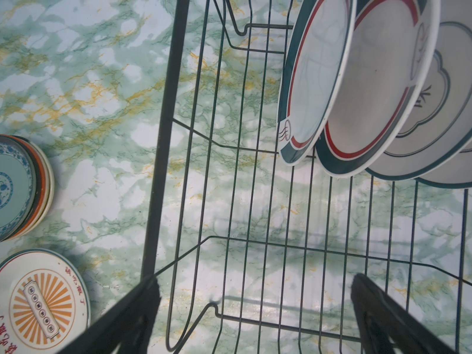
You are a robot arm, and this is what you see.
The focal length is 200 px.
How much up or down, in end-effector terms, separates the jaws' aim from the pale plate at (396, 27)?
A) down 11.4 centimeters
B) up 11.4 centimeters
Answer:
B
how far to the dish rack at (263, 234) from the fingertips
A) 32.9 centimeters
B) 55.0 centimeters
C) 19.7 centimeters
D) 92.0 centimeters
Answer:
C
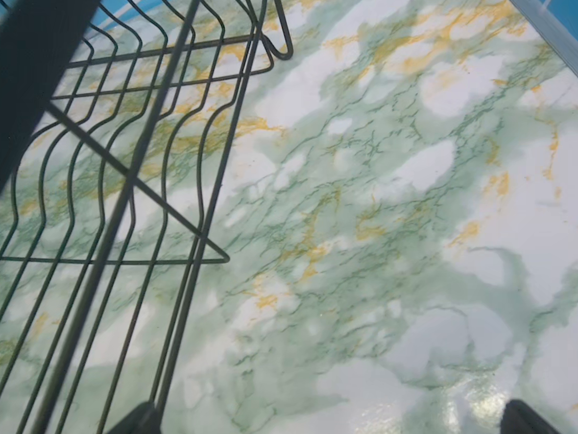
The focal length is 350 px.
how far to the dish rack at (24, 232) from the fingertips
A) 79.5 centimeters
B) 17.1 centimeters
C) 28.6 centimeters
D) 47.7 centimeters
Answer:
C
